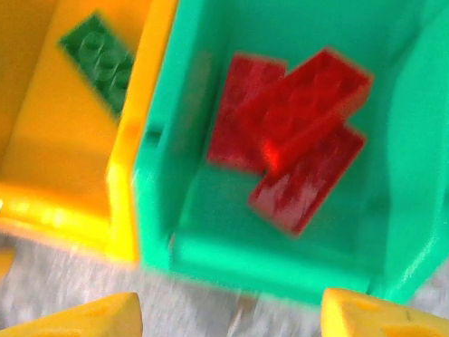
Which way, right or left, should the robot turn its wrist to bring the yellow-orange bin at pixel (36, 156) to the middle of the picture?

left

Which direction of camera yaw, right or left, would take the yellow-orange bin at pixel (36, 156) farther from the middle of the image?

right

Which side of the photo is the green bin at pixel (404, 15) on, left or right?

right

